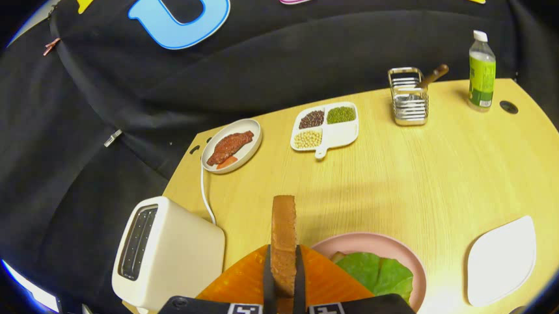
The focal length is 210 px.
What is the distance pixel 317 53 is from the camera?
20.60 inches

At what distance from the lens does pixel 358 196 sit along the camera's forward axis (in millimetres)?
335

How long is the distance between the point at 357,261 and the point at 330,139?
289 millimetres

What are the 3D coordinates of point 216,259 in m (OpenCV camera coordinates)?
(-0.108, 0.196, 0.308)

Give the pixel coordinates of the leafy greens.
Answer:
(379, 272)

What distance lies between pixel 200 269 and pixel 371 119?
0.483 m

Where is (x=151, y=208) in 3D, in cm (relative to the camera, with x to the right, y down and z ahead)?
(-20.5, 9.2, 28.9)

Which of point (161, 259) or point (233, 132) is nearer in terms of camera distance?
point (161, 259)

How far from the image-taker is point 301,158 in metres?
0.462

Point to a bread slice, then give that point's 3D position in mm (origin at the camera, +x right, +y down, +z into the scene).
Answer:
(283, 240), at (2, 54, 112)

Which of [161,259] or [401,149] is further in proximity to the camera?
[401,149]

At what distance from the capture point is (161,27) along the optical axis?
48.0cm

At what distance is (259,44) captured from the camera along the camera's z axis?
0.526m

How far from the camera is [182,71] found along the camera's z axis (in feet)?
2.054

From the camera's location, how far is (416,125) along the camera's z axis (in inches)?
14.99

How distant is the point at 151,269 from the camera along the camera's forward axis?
200mm

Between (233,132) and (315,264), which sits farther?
(233,132)

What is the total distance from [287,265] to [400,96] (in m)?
0.412

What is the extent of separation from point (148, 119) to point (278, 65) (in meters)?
0.638
